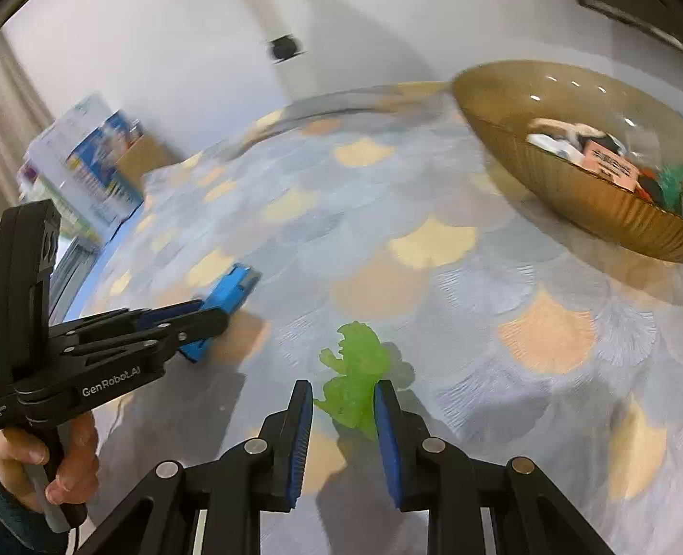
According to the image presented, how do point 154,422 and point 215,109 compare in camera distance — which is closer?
point 154,422

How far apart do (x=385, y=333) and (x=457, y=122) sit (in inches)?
9.99

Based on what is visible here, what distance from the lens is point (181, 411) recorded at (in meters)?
0.153

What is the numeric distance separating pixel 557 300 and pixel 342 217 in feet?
0.508

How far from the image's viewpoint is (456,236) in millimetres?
168

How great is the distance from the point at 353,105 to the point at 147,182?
416 millimetres

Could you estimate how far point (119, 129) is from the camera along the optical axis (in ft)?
1.347

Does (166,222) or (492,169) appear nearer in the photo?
(492,169)

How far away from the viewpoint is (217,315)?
172 mm

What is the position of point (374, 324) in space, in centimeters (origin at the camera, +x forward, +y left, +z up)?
(14.9, -1.7, -2.4)

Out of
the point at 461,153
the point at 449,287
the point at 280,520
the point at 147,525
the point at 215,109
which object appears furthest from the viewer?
the point at 215,109

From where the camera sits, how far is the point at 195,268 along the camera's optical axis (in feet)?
0.829

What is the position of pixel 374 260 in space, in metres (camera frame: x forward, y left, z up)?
(0.179, -0.020, 0.011)

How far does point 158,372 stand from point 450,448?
5.23 inches

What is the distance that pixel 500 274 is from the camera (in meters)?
0.142

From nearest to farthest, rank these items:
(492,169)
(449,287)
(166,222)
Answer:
(449,287) → (492,169) → (166,222)

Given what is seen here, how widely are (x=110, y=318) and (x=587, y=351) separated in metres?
0.277

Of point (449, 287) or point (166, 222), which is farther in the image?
point (166, 222)

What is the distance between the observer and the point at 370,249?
0.610 ft

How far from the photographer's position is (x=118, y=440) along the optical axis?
0.152 m

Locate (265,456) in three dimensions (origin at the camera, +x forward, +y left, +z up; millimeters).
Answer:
(66, 20, -47)

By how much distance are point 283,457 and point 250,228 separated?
0.221 m

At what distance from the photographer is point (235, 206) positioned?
0.971 ft
